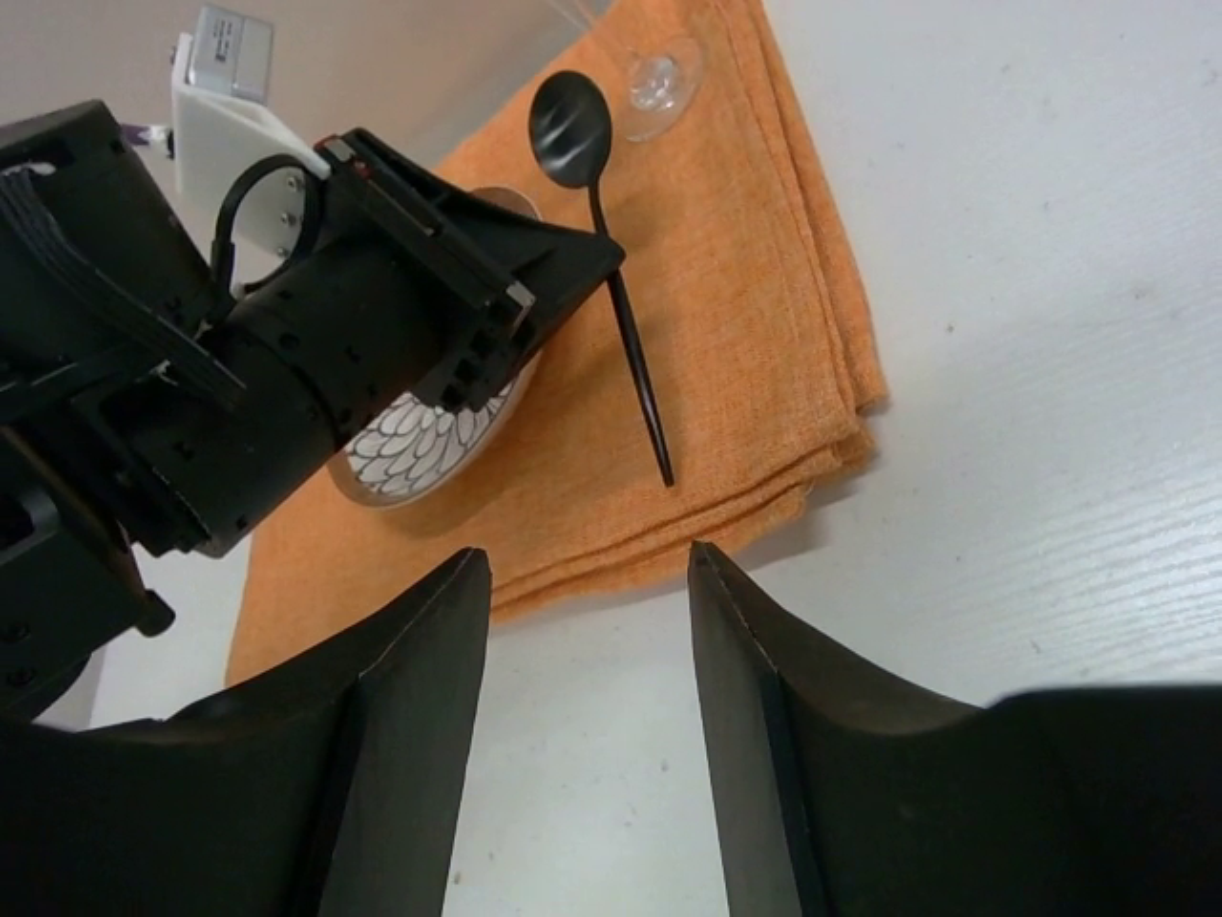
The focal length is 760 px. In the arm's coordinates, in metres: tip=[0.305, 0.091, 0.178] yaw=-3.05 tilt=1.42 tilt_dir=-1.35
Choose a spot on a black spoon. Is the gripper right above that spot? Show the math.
Black spoon: at (569, 115)
Spot straight below the gripper: (894, 687)
Error right in the image: about -0.068 m
Error up in the image: about 0.256 m
Image right, in the arm's axes = (cos(yaw), sin(yaw)) = (cos(-3.05), sin(-3.05)) = (-0.996, -0.091)
Image up, in the arm's axes = (-sin(yaw), cos(yaw)) = (0.091, -0.996)
Move = error right * image right + error up * image up = -0.068 * (-0.996, -0.091) + 0.256 * (0.091, -0.996) = (0.091, -0.249) m
Target = tip + move = (0.305, 0.091) + (0.091, -0.249) = (0.396, -0.158) m
Distance to move = sqrt(0.091^2 + (-0.249)^2) = 0.265 m
Lined up (within 0.02 m)? 0.265 >= 0.02, so no
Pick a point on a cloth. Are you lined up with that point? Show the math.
Cloth: at (745, 285)
Spot straight below the gripper: (894, 687)
Error right in the image: about -0.024 m
Error up in the image: about 0.173 m
Image right, in the arm's axes = (cos(yaw), sin(yaw)) = (cos(-3.05), sin(-3.05)) = (-0.996, -0.091)
Image up, in the arm's axes = (-sin(yaw), cos(yaw)) = (0.091, -0.996)
Move = error right * image right + error up * image up = -0.024 * (-0.996, -0.091) + 0.173 * (0.091, -0.996) = (0.040, -0.170) m
Target = tip + move = (0.305, 0.091) + (0.040, -0.170) = (0.345, -0.079) m
Distance to move = sqrt(0.040^2 + (-0.170)^2) = 0.175 m
Lined up (within 0.02 m)? 0.175 >= 0.02, so no
